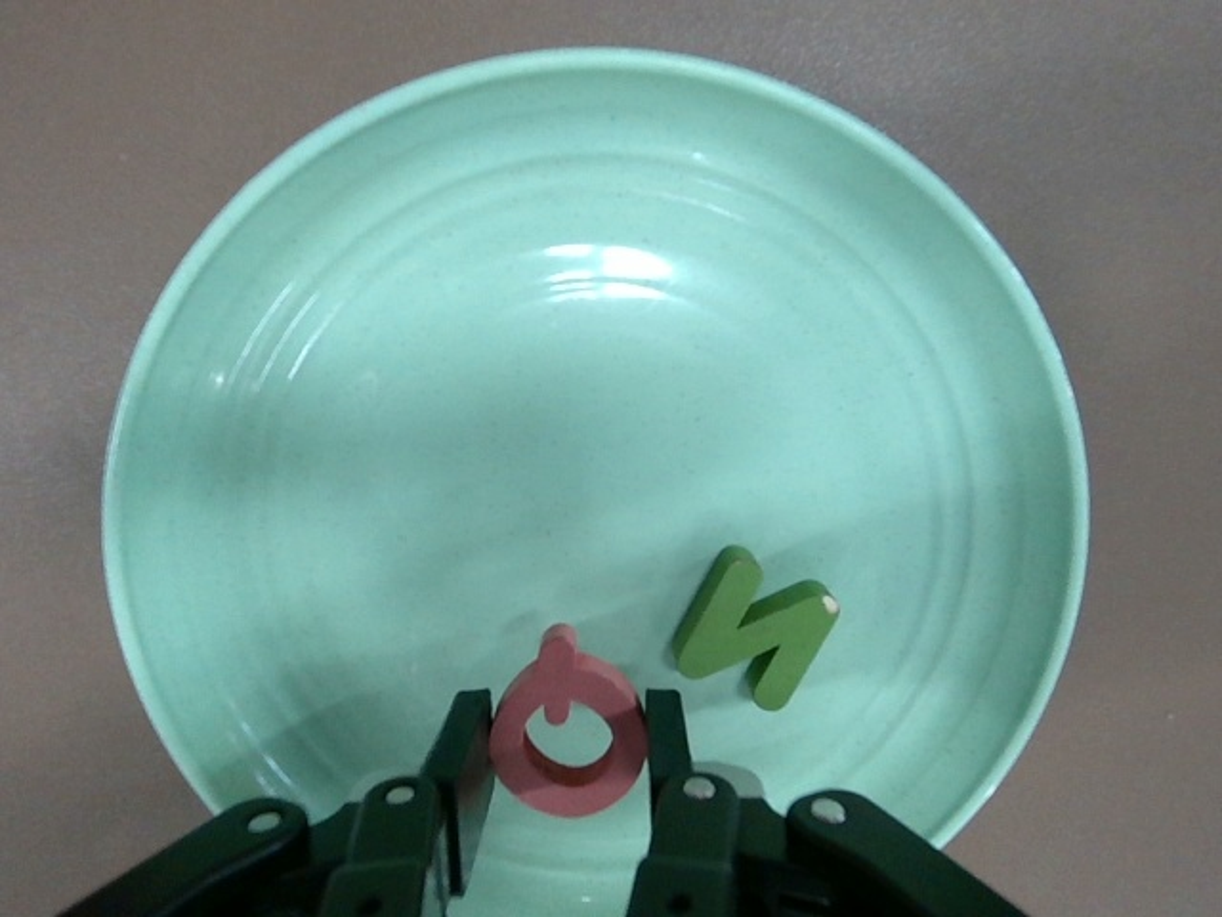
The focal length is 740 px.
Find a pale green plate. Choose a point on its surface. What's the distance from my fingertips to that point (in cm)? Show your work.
Where the fingertips would meet: at (566, 730), depth ≈ 16.4 cm
Pale green plate: at (566, 323), depth ≈ 15.7 cm
Forward = object depth − fingertip depth = 15.7 − 16.4 = -0.7 cm
Right of the fingertips ≈ 0.0 cm
Down from the fingertips ≈ -8.9 cm
Total distance = √(forward² + right² + down²) = √((-0.7)² + 0.0² + (-8.9)²) = 8.9 cm
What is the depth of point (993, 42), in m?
0.151
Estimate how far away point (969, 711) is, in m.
0.164
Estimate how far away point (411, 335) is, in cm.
15.6
